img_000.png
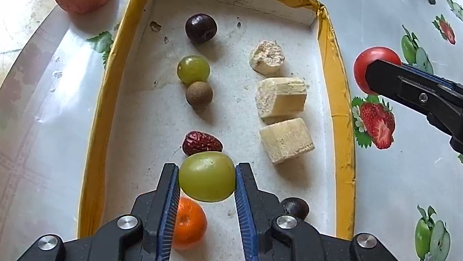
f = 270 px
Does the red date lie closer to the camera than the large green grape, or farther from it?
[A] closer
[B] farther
[B]
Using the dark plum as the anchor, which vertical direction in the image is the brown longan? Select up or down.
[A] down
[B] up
[A]
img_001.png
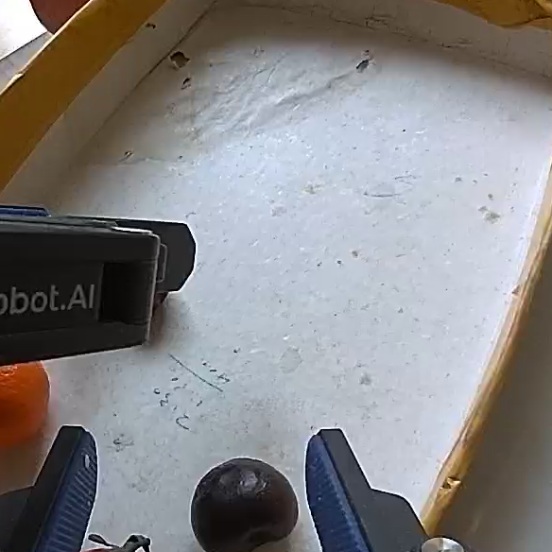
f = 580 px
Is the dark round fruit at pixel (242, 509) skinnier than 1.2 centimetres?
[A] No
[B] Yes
[A]
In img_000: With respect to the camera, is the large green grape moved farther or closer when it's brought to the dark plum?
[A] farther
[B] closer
[A]
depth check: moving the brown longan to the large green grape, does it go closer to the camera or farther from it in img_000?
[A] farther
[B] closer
[B]
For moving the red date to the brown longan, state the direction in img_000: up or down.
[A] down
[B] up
[B]
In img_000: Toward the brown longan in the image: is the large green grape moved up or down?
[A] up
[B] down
[A]
